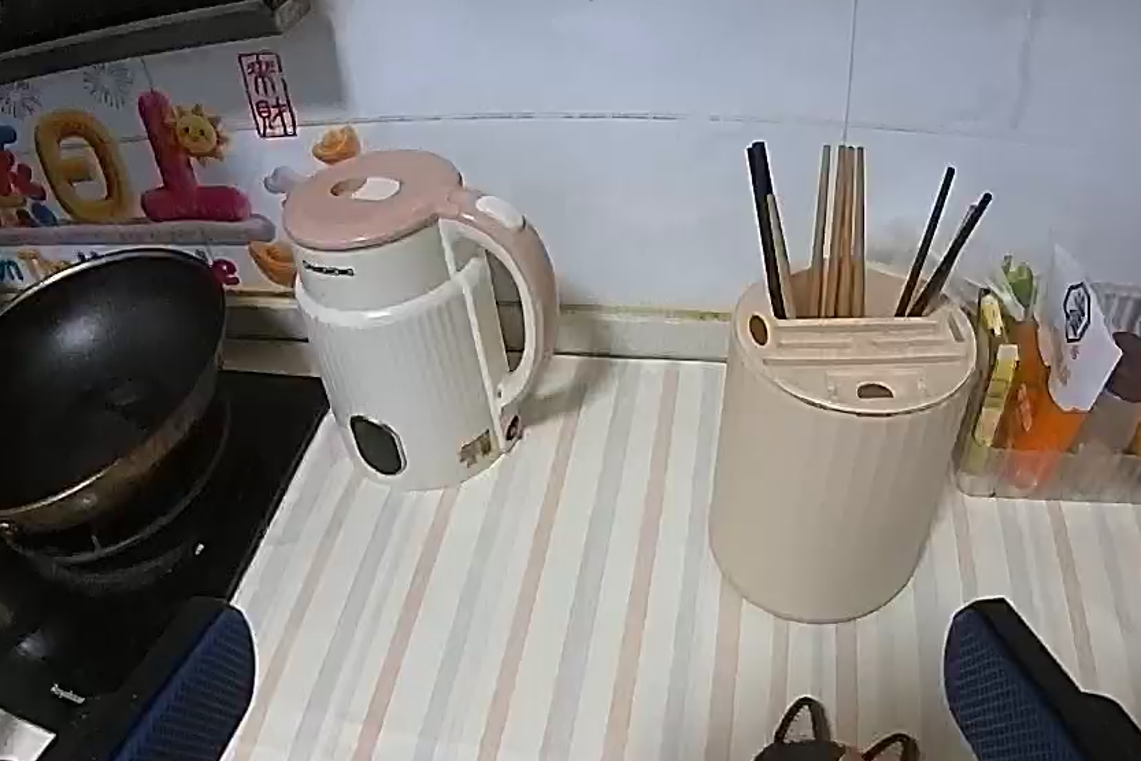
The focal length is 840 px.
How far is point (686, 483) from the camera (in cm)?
64.6
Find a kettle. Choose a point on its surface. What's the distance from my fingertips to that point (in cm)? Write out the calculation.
Where the fingertips would meet: pixel (595, 579), depth ≈ 13.1 cm
Kettle: pixel (393, 240), depth ≈ 52.0 cm
Forward = object depth - fingertip depth = 52.0 - 13.1 = 38.9 cm
Right of the fingertips ≈ -13.0 cm
Down from the fingertips ≈ -11.1 cm
Straight-line distance = √(forward² + right² + down²) = √(38.9² + (-13.0)² + (-11.1)²) = 42.5 cm
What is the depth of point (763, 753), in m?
0.474
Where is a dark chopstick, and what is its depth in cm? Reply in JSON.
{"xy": [948, 166], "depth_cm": 59.2}
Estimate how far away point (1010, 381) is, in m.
0.555
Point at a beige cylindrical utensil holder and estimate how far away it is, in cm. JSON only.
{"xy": [843, 413], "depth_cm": 41.6}
